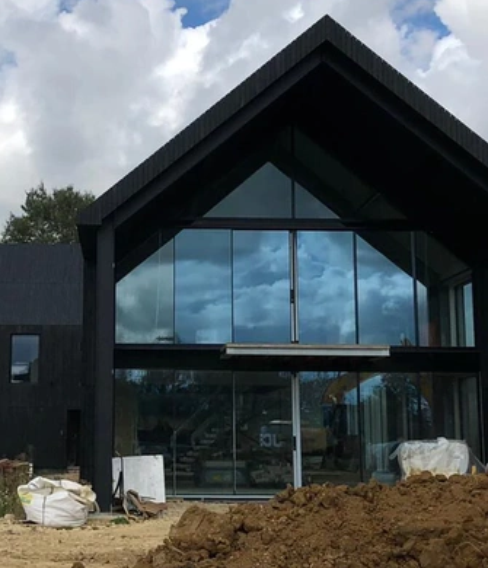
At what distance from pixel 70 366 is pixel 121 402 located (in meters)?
13.7

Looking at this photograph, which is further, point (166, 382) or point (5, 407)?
point (5, 407)

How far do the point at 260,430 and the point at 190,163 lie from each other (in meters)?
4.95

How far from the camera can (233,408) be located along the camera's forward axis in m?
18.3

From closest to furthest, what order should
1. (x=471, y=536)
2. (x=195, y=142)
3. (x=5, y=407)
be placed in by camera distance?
(x=471, y=536)
(x=195, y=142)
(x=5, y=407)

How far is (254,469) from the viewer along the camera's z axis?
1816 cm

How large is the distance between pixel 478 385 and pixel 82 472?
7.62m

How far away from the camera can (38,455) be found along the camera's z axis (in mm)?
30428

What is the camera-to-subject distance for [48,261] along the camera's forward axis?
34106mm

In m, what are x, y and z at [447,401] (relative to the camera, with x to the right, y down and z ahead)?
(3.73, 2.15, 19.23)

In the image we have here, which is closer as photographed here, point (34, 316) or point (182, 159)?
point (182, 159)

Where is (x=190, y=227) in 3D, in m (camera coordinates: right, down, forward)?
(-0.98, -1.02, 18.58)

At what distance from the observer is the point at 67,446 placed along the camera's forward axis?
102ft

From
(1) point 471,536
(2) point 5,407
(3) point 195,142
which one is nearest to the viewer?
(1) point 471,536

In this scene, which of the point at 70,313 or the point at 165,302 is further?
the point at 70,313

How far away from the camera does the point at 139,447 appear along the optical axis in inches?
705

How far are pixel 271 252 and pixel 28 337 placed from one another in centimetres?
1496

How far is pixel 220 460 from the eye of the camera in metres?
18.2

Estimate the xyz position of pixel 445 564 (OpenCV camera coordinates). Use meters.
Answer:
(2.02, 2.84, 10.62)

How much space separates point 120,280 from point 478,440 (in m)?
7.14

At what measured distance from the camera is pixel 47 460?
3056 centimetres

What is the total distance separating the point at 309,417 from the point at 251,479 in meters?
1.52

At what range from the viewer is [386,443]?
18.6 m
